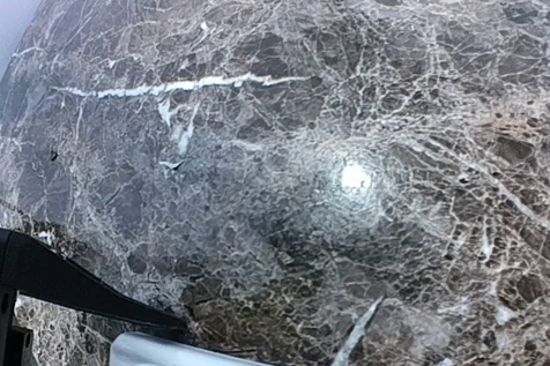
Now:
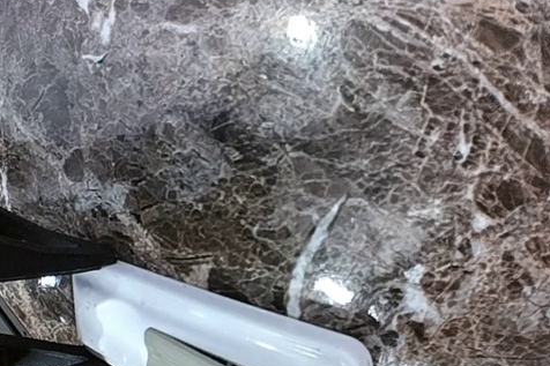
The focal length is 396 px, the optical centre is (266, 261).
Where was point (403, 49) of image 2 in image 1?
[435, 166]
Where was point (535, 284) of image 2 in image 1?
out of view
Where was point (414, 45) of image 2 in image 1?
[443, 162]
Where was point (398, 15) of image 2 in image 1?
[430, 138]
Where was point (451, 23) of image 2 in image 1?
[474, 142]
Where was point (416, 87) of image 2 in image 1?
[445, 198]
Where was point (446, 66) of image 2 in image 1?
[470, 179]
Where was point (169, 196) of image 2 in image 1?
[223, 293]
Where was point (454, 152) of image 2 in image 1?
[478, 254]
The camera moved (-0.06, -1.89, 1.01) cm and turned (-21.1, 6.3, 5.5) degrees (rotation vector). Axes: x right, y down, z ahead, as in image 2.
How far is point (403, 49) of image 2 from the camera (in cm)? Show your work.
Same point in image 1: (435, 166)
Lens distortion: too large to triangulate
Estimated depth ≈ 9.6 cm
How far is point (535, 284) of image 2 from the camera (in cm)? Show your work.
Same point in image 1: out of view, so can't triangulate
Estimated depth ≈ 9.5 cm
